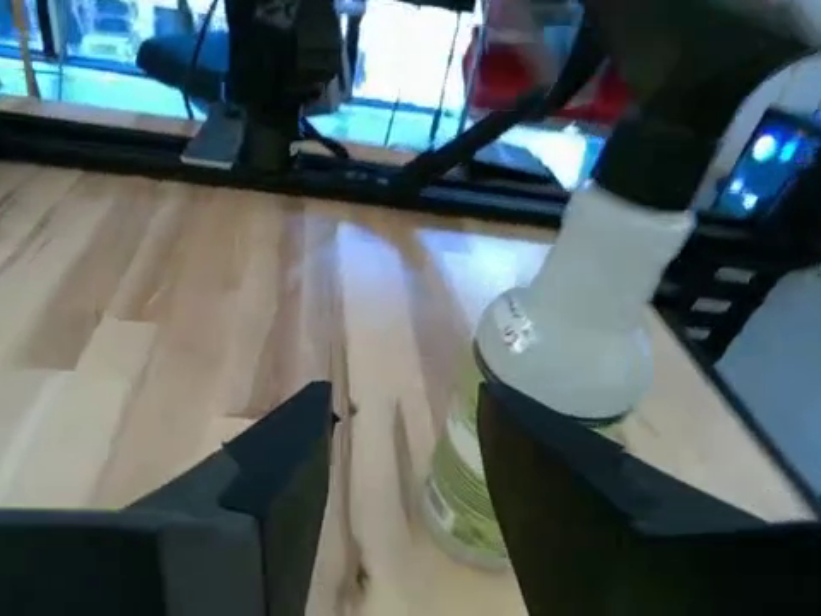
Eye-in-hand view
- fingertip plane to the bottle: 8 centimetres
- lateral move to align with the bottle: 6 centimetres to the right
